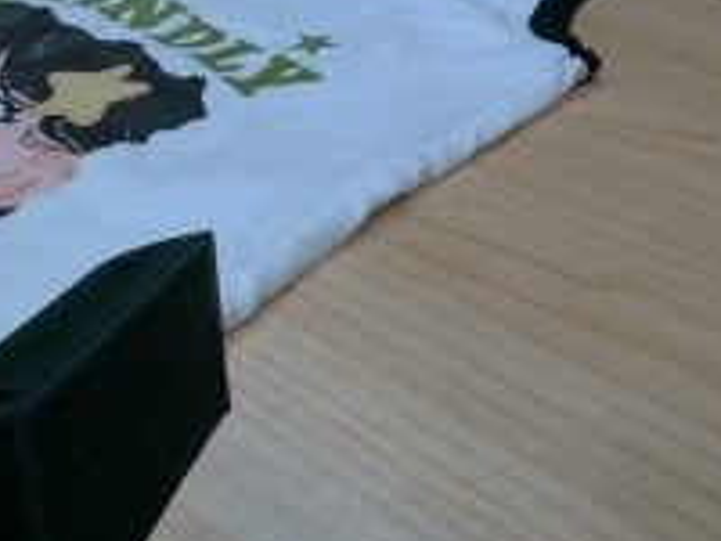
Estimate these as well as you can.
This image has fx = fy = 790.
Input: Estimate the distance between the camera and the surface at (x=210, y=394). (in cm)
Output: 9.6 cm
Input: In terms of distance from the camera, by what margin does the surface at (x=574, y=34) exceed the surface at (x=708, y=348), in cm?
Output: 14.2 cm
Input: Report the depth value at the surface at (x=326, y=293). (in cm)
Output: 19.3 cm
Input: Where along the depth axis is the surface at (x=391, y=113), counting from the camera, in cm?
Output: 25.3 cm
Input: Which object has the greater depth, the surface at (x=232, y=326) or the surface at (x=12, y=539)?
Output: the surface at (x=232, y=326)
